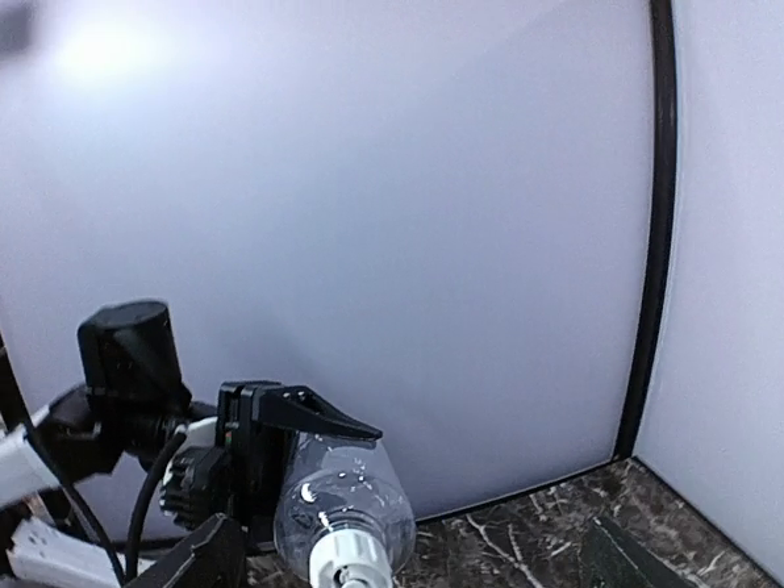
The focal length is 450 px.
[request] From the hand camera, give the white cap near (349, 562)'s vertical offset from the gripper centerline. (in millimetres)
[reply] 55 down
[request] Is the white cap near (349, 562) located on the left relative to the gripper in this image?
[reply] Yes.
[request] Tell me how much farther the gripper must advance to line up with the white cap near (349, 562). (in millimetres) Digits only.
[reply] 30
